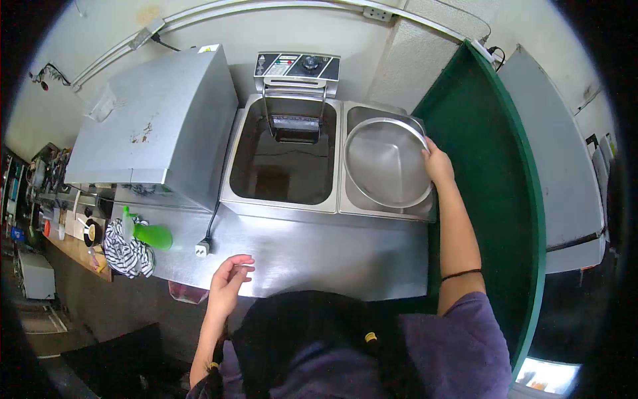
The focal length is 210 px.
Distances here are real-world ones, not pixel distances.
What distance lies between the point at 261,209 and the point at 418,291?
0.565 metres

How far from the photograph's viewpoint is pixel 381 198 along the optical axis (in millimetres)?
586

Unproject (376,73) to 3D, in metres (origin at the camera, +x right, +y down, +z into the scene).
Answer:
(0.277, -0.572, 0.719)

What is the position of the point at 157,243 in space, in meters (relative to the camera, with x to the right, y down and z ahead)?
(-0.517, 0.128, 0.527)

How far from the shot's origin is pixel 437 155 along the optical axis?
42.7 cm

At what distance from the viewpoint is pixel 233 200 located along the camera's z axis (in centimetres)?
43.7

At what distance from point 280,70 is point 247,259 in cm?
46.4

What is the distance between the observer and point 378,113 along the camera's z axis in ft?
1.735

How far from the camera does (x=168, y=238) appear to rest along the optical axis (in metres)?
0.535

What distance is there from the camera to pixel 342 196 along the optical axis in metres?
0.451

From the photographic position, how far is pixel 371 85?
0.709 m

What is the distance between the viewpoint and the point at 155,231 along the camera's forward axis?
537 mm

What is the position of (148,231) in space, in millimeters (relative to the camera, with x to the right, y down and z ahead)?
(-572, 90, 535)

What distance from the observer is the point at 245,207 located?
0.561m
